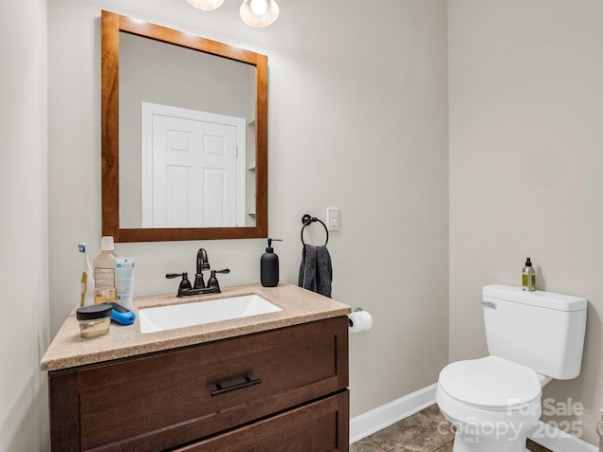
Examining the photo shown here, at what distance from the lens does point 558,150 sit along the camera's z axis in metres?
1.66

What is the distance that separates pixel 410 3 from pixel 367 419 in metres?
2.51

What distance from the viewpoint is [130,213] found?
1223 millimetres

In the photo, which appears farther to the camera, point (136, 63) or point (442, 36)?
point (442, 36)

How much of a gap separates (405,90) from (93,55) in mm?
1636

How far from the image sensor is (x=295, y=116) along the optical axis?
159 cm

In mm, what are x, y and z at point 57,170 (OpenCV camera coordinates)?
(-858, -196, 1126)

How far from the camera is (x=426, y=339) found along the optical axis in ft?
6.88

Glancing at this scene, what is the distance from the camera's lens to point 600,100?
59.9 inches

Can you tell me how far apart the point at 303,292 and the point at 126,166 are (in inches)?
33.6

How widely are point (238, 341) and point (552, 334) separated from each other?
1.51 metres

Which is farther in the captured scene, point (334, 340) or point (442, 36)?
point (442, 36)

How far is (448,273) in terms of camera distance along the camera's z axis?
2.22 meters

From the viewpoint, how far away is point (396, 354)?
6.42ft

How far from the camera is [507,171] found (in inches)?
74.3

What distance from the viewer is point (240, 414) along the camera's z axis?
35.4 inches

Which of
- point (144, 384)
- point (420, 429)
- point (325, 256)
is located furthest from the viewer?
point (420, 429)

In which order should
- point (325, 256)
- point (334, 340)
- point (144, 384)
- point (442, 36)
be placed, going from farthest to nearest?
point (442, 36) → point (325, 256) → point (334, 340) → point (144, 384)

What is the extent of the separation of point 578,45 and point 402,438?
7.30ft

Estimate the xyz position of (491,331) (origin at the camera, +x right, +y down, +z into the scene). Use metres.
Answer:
(1.04, 0.58, 1.76)

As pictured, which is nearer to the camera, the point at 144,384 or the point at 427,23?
the point at 144,384

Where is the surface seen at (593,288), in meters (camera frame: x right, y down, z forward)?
(1.41, 0.30, 1.54)

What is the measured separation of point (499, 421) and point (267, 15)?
186cm
